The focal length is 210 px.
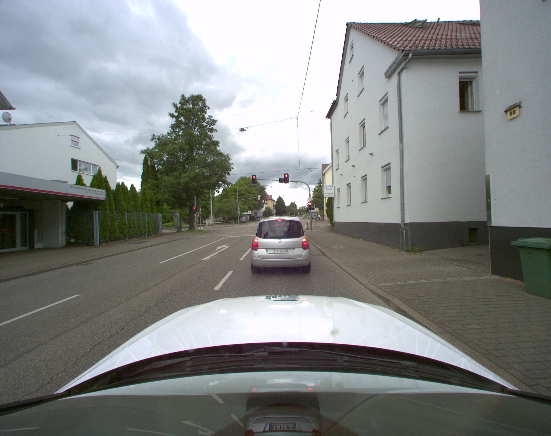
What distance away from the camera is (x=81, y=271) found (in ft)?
23.2

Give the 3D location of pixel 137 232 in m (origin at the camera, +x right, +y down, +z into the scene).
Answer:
(-11.31, 1.21, 16.48)

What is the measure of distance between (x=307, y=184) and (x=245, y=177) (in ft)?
178

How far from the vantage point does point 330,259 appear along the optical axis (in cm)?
729

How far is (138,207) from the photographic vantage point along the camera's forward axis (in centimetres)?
1651

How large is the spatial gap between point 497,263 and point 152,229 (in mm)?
21596

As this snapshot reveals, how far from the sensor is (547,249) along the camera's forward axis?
3248 mm

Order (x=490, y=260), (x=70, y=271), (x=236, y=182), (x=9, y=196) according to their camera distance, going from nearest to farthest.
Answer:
(x=490, y=260) → (x=70, y=271) → (x=9, y=196) → (x=236, y=182)

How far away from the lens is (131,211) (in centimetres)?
1583

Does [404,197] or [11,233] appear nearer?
[404,197]

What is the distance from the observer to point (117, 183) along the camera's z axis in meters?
14.8

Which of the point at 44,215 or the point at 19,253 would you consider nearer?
the point at 19,253

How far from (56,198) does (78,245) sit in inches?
119

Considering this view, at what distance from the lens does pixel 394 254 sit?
721 cm

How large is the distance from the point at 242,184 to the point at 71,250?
56669 mm

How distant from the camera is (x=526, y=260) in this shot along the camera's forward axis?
3.43 meters

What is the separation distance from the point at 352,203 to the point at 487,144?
8379 millimetres

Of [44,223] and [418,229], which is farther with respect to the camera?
[44,223]

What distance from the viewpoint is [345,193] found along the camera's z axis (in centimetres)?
1413

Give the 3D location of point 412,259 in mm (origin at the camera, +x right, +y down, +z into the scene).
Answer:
(4079, 1288, 6311)

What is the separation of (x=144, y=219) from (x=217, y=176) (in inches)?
445

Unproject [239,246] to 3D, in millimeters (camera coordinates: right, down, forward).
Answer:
(-2140, 1574, 11112)

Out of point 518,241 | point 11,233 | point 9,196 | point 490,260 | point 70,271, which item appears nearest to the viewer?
point 518,241
